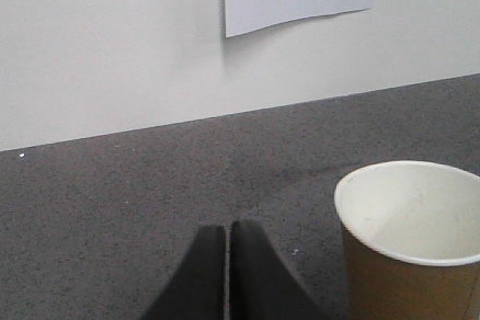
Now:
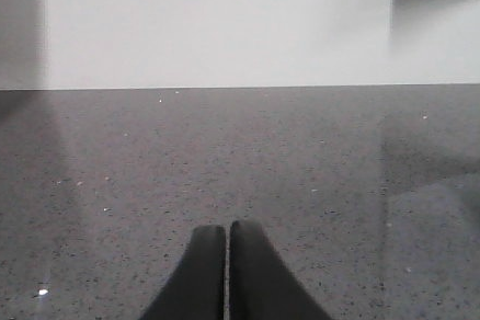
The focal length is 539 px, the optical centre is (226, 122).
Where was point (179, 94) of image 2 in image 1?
[22, 163]
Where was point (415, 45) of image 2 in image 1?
[249, 75]
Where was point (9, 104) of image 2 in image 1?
out of view
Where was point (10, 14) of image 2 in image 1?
out of view
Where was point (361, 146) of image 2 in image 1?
[205, 213]
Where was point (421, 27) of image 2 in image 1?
[252, 59]
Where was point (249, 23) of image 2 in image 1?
[85, 76]
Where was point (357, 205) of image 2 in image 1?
hidden
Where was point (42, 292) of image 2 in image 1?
out of view
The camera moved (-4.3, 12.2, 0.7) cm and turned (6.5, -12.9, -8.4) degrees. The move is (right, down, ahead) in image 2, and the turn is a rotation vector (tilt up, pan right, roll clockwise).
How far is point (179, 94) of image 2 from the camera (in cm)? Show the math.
Same point in image 1: (22, 163)
Lens distortion: small
Corrected for the turn = (22, 163) rotated by (-6.5, 12.9, 8.4) degrees = (142, 201)
Parallax in y = 201 - 94 = 107 px
Pixels from centre = 201 - 122 = 79 px
Depth = (focal length * move down - pixels from centre * move ahead) / parallax = (539 * 12.2 - 79 * 0.7) / 107 = (6575.8 - 55.3) / 107 = 6520.5 / 107 = 60.9 cm
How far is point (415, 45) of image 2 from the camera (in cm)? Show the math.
Same point in image 1: (249, 75)
Lens distortion: small
Corrected for the turn = (249, 75) rotated by (-6.5, 12.9, 8.4) degrees = (376, 149)
Parallax in y = 149 - 45 = 104 px
Pixels from centre = 149 - 122 = 27 px
Depth = (focal length * move down - pixels from centre * move ahead) / parallax = (539 * 12.2 - 27 * 0.7) / 104 = (6575.8 - 18.9) / 104 = 6556.9 / 104 = 63.0 cm
